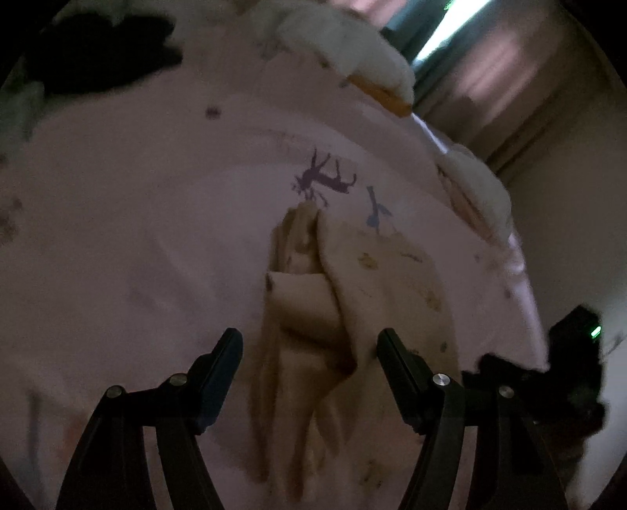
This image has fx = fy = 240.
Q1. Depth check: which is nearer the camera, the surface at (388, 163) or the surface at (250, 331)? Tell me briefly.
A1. The surface at (250, 331) is in front.

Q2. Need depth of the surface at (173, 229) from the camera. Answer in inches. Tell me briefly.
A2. Looks like 5.8 inches.

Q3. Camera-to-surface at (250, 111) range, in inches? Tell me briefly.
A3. Somewhere near 11.6 inches.

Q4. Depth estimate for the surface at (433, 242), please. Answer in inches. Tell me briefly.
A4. Roughly 14.3 inches from the viewpoint.

